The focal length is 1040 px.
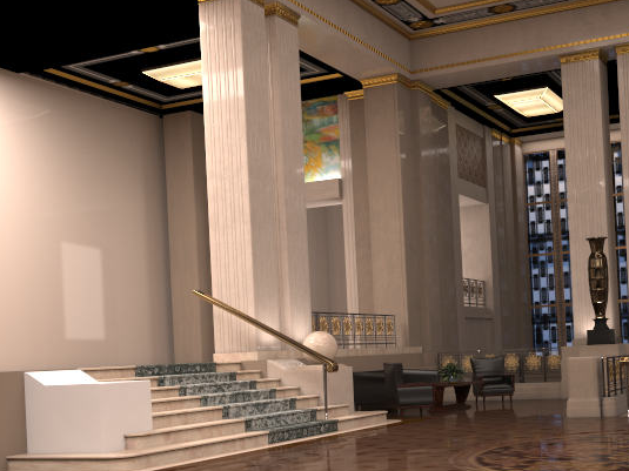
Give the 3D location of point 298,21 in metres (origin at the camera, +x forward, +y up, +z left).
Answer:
(16.78, 3.34, 0.25)

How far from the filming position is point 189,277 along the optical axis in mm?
22151

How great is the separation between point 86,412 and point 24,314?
9.27m

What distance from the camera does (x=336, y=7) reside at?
17.9 metres

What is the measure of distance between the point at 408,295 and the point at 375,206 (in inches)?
73.4

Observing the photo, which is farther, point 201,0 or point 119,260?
point 119,260

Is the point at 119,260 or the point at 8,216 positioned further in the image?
the point at 119,260

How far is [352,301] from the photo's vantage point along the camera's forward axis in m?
21.2

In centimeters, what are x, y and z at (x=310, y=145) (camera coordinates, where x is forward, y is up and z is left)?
(2194, 186, 7)

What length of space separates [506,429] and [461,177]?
12.0m

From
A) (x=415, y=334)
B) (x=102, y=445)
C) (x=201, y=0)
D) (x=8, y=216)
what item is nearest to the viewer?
(x=102, y=445)

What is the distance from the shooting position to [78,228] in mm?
20196

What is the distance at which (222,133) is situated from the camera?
1520 cm

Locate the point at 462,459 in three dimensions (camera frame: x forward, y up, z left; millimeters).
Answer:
(8996, -1983, -1313)

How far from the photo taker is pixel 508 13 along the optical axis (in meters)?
19.9

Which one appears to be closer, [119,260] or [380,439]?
[380,439]

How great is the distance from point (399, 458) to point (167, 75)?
39.8 feet

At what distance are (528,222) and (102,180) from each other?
455 inches

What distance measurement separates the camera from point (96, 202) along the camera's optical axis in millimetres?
20785

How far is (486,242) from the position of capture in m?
24.9

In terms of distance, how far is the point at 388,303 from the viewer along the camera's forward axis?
20.0m

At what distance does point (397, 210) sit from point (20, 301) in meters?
7.20

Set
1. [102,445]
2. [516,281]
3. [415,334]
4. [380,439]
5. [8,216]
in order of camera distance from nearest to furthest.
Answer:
[102,445] < [380,439] < [8,216] < [415,334] < [516,281]
